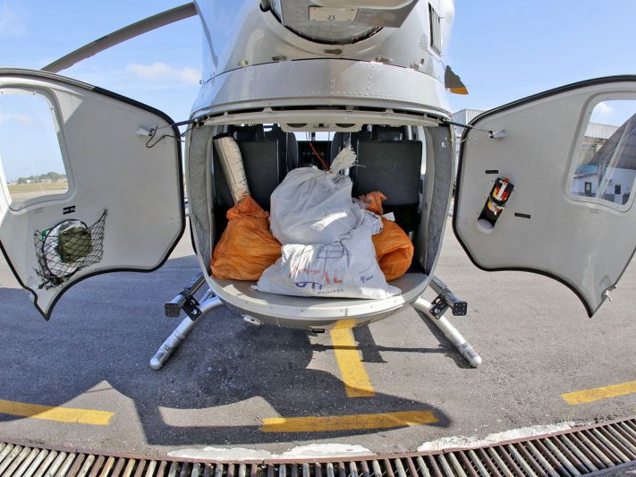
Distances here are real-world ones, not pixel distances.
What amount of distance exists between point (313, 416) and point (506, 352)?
1865mm

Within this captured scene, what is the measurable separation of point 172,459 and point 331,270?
138 centimetres

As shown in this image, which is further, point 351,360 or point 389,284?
point 351,360

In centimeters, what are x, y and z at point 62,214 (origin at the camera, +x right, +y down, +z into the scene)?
(-182, -17, 258)

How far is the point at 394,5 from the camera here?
1.36 metres

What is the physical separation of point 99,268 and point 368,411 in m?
2.26

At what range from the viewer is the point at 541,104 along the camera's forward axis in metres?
2.64

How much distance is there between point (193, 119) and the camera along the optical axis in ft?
7.50

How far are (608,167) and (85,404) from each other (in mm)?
3944

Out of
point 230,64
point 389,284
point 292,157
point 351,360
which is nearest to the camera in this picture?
point 230,64

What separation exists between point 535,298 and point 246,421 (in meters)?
3.76

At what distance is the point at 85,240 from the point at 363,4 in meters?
2.49

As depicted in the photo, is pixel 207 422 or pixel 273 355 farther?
pixel 273 355

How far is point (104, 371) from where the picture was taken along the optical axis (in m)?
2.87

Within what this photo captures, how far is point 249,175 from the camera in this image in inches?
130

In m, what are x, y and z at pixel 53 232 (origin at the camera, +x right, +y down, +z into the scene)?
(-1.83, -0.04, 2.50)

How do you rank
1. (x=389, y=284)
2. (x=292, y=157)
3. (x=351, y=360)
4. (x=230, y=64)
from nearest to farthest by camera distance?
1. (x=230, y=64)
2. (x=389, y=284)
3. (x=351, y=360)
4. (x=292, y=157)

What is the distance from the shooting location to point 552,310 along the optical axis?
4024 millimetres

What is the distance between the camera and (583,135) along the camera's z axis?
2523 mm

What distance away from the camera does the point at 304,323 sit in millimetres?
2108

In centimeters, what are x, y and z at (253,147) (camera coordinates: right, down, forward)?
(-58, -82, 325)

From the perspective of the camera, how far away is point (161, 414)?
2.41m

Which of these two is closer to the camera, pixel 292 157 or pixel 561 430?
pixel 561 430
